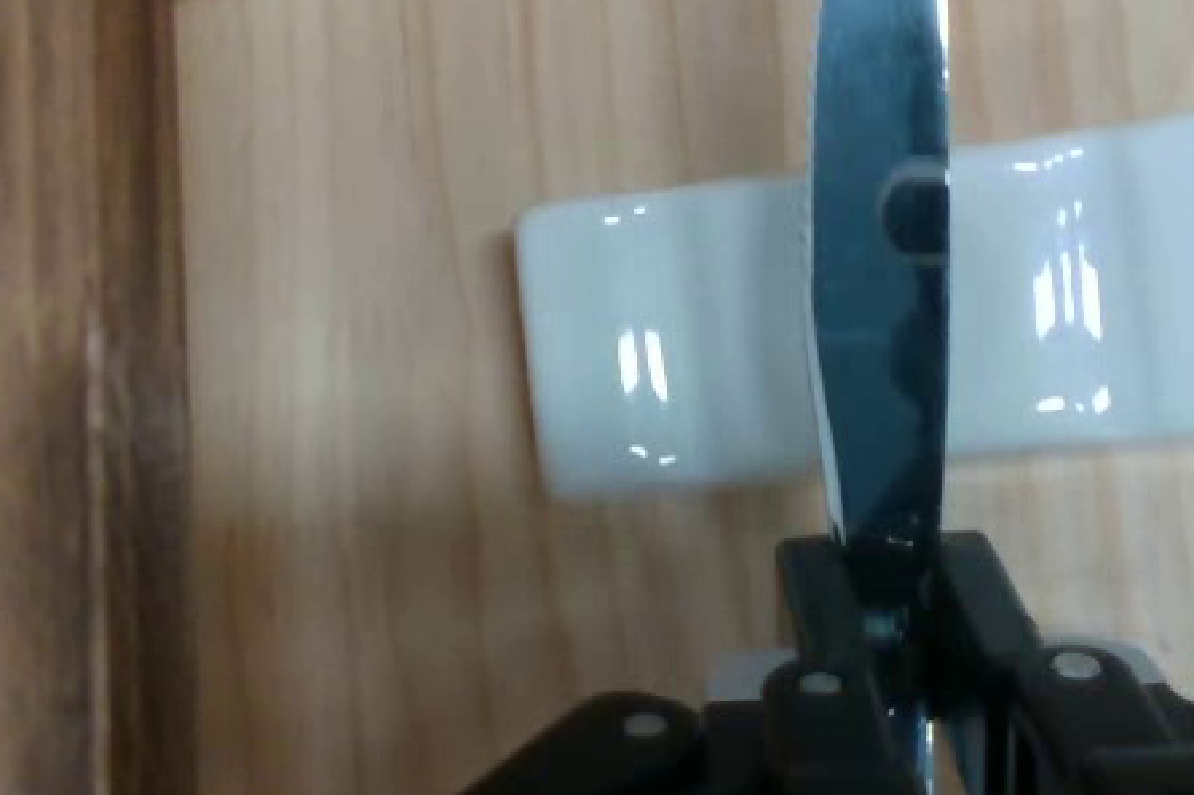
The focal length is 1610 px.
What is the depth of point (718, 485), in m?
0.23
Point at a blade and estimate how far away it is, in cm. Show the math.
Pixel: (882, 84)
Opposite edges: (812, 171), (946, 171)
Apparent size = 946 − 812 = 134 px
Actual size ≈ 1.4 cm
Depth = focal length × actual size / apparent size = 1610 × 1.4 / 134 = 16.8 cm
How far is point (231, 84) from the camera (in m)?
0.27
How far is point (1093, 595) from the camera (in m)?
0.23
